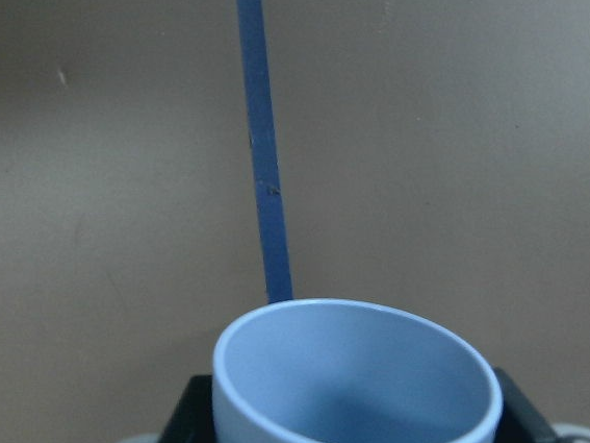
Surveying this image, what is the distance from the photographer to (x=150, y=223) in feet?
0.62

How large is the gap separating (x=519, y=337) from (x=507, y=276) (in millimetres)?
26

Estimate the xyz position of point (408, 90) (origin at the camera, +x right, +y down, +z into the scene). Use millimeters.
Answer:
(47, -55, 199)

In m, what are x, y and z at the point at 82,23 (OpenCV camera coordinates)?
(-0.082, -0.077, 0.188)

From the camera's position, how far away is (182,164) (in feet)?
0.62

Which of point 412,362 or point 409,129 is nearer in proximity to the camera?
point 412,362

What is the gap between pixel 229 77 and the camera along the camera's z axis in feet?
0.63

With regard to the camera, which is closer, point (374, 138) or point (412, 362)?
point (412, 362)

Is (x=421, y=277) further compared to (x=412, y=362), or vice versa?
(x=421, y=277)

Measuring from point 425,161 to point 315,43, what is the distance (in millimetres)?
66

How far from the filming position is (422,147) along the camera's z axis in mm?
199

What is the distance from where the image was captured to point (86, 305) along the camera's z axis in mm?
185

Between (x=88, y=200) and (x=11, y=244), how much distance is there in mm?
32

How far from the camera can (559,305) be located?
0.661 feet

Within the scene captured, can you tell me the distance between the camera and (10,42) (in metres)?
0.19

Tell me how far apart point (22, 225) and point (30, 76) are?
0.06 meters

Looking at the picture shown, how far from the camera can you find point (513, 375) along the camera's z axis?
199 mm

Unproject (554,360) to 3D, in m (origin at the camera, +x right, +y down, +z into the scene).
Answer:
(0.109, 0.058, 0.200)

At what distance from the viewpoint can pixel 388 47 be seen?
19.9 cm

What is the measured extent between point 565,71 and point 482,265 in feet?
0.30

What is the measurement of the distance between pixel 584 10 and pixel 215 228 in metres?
0.18
